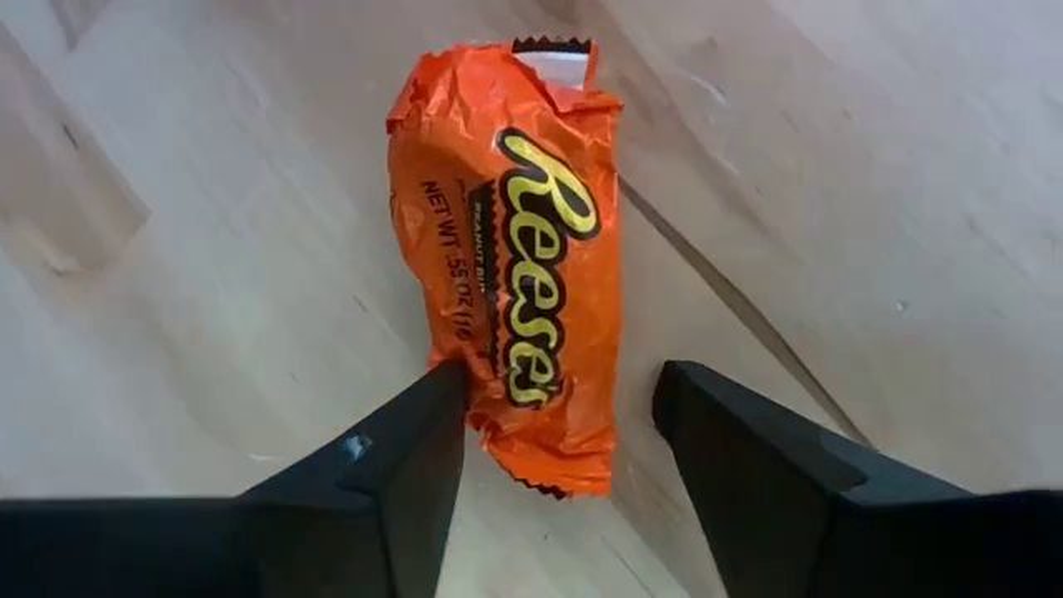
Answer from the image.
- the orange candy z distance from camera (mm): 85
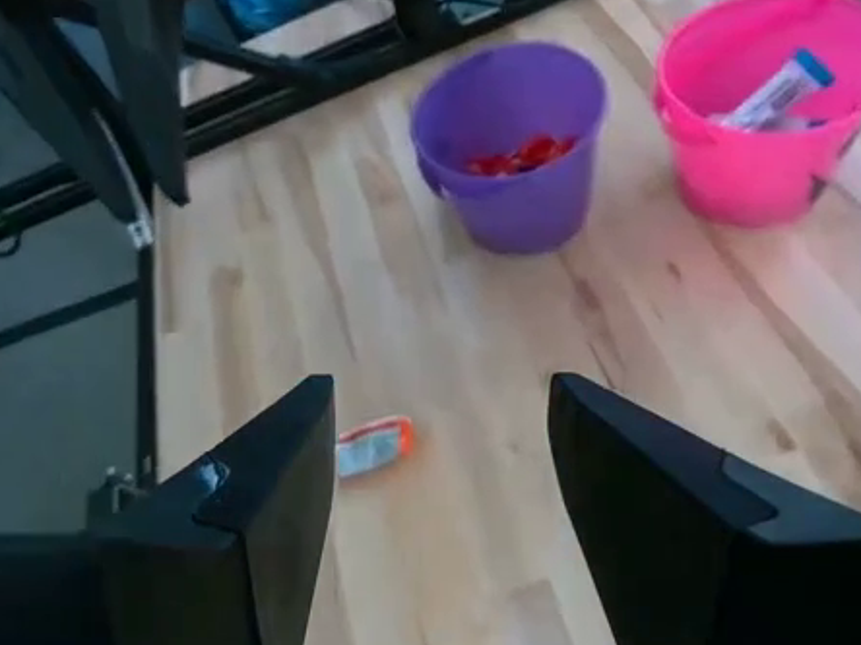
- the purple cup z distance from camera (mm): 560
